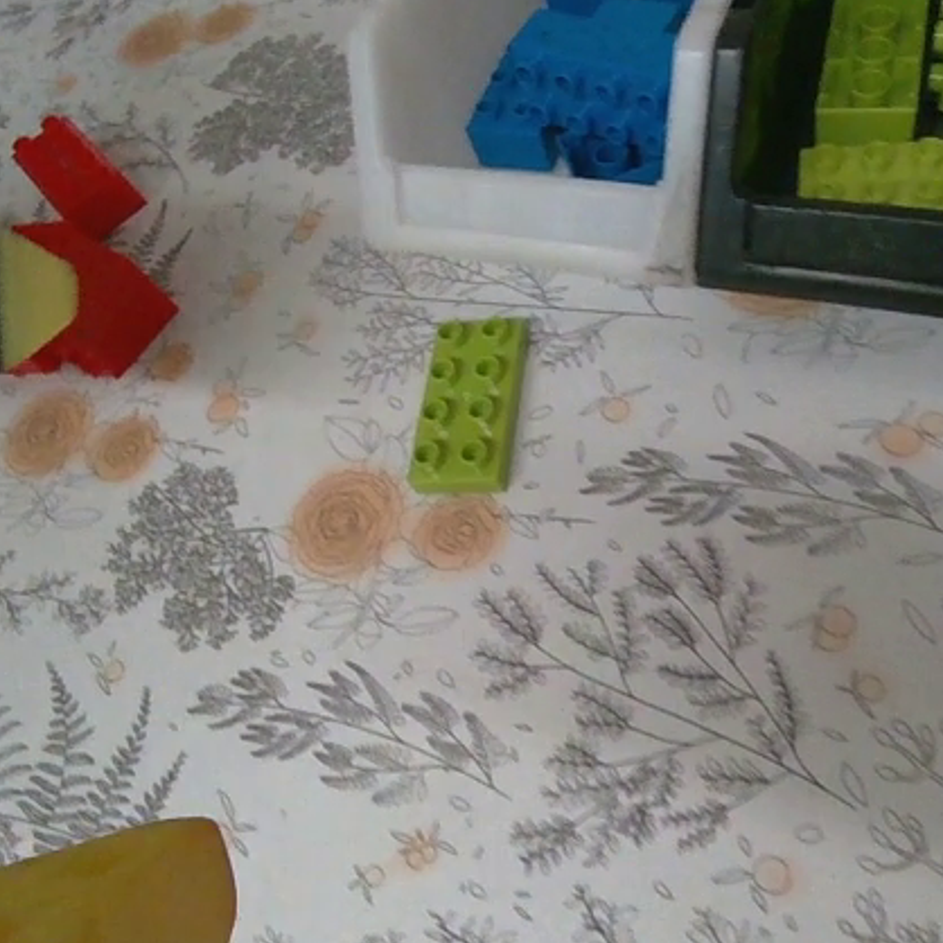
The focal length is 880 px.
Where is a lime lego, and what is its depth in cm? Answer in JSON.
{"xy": [472, 402], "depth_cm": 29.0}
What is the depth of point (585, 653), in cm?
25.8
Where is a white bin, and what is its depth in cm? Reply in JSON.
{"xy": [517, 215], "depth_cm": 28.5}
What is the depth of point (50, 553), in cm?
32.1
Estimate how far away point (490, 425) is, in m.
0.288
